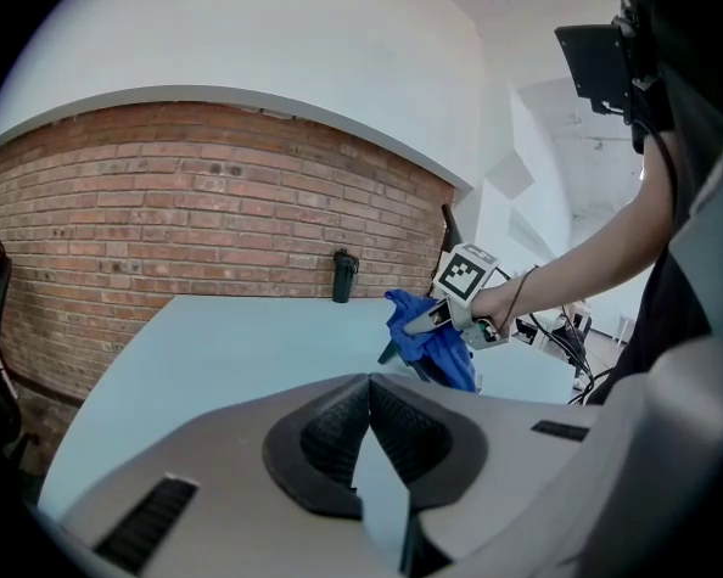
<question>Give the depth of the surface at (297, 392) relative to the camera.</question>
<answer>around 8.4 centimeters</answer>
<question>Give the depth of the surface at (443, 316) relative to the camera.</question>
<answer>around 28.1 centimeters</answer>
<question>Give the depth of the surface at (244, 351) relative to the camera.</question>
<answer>around 35.6 centimeters</answer>
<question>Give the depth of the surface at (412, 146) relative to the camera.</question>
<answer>around 59.1 centimeters</answer>
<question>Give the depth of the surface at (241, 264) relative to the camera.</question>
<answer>around 59.2 centimeters</answer>
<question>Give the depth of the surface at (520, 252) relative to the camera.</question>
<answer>around 171.9 centimeters</answer>
